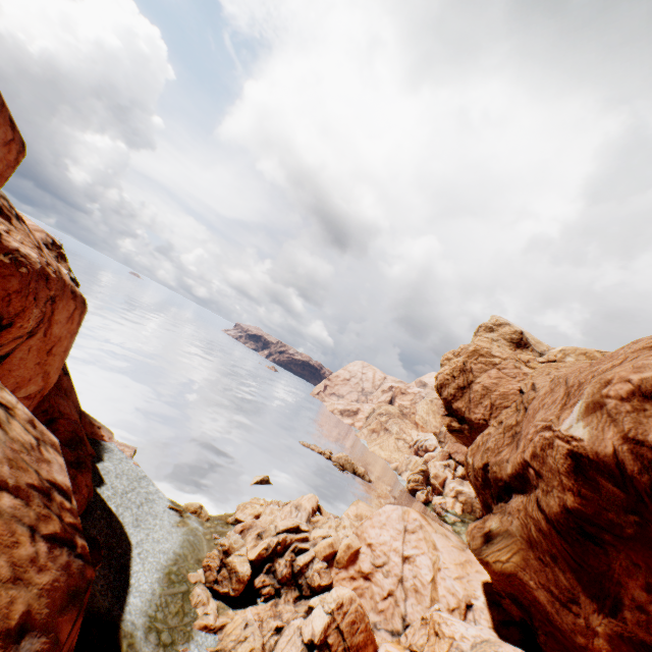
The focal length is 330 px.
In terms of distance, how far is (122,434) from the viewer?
36.0 m

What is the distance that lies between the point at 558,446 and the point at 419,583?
1494 cm

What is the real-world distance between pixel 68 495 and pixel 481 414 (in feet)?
171

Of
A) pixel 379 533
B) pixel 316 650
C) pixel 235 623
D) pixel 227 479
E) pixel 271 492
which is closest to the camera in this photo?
pixel 316 650

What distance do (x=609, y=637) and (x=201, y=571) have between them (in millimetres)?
22287

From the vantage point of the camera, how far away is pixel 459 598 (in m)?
19.5

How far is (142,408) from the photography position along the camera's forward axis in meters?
45.2

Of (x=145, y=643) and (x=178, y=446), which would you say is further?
(x=178, y=446)

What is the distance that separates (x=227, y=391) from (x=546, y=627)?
72858 mm

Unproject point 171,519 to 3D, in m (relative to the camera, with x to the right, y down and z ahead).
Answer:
(-12.49, 15.63, 26.39)

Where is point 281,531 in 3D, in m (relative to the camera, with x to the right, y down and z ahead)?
(-3.47, 16.09, 25.55)

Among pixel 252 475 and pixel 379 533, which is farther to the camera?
pixel 252 475

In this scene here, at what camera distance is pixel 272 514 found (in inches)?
1166

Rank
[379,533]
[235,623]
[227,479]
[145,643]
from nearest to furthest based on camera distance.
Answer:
[145,643] < [235,623] < [379,533] < [227,479]

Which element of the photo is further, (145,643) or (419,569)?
(419,569)

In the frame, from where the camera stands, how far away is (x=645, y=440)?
11.1m

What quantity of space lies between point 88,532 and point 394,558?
65.3 ft

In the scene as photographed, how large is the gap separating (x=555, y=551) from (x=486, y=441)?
906cm

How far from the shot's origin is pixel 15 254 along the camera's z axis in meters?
12.2

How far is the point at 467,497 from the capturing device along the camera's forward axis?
244 ft

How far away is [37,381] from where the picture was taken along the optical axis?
749 inches

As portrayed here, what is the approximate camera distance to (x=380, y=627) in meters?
21.5

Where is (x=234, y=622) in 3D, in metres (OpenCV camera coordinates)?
(-5.44, 17.72, 19.45)
